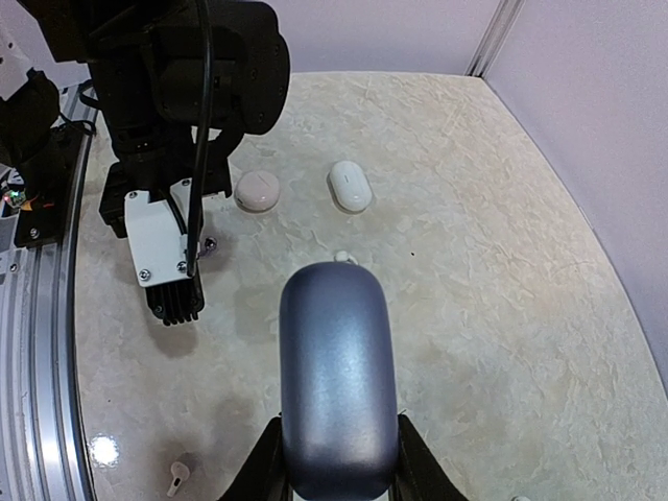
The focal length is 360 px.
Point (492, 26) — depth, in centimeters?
57.3
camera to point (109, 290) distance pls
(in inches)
11.9
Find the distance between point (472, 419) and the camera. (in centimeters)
30.1
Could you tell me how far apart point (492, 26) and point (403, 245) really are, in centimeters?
53.8
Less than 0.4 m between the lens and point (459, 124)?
nope
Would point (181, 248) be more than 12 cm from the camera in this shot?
yep
